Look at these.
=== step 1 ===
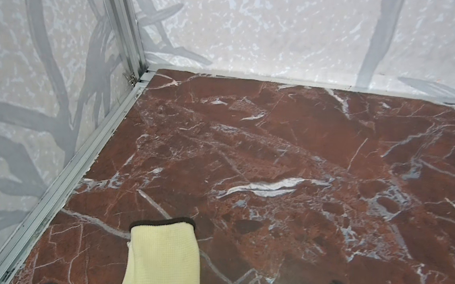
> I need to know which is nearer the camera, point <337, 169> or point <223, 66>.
point <337, 169>
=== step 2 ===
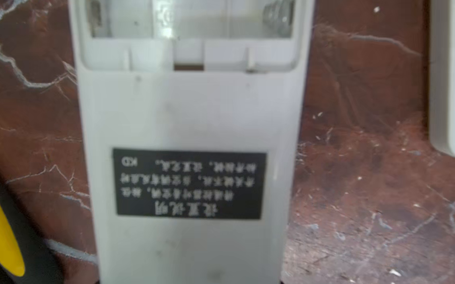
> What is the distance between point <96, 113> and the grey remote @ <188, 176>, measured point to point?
2.6cm
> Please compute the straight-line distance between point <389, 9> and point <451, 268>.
11.6cm
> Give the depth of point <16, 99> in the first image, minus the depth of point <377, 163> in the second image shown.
15.9cm
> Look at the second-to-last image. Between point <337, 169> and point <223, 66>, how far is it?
25.8cm
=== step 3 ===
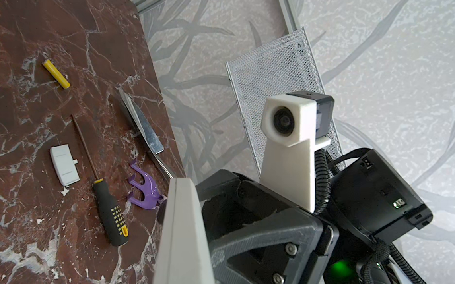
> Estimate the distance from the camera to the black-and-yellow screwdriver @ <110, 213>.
36.2cm
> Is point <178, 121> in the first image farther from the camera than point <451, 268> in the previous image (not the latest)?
yep
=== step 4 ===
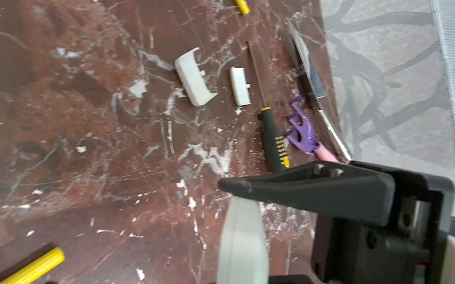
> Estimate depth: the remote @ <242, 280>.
8.5cm
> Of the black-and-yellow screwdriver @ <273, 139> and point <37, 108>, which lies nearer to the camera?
point <37, 108>
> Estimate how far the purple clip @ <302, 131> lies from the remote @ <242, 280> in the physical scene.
44.3cm
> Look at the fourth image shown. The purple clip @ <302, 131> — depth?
50.5cm
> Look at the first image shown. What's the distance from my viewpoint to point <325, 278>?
24.6cm
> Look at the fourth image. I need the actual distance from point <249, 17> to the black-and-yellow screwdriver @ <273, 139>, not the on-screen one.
18.0cm
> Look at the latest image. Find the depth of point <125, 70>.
23.7cm
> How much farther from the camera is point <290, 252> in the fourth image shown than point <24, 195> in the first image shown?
10.9cm
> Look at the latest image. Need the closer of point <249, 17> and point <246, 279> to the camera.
point <246, 279>
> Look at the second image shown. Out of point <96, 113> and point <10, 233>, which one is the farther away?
point <10, 233>
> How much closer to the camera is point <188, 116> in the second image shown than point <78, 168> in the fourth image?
13.3cm
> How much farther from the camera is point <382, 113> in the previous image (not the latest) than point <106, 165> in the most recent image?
46.7cm
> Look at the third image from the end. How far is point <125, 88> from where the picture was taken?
5.8cm
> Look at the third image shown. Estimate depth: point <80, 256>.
31.5cm
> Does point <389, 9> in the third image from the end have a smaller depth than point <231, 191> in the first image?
yep
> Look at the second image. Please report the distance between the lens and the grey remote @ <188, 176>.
6.4cm
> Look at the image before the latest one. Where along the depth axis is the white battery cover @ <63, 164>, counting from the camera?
32.3cm
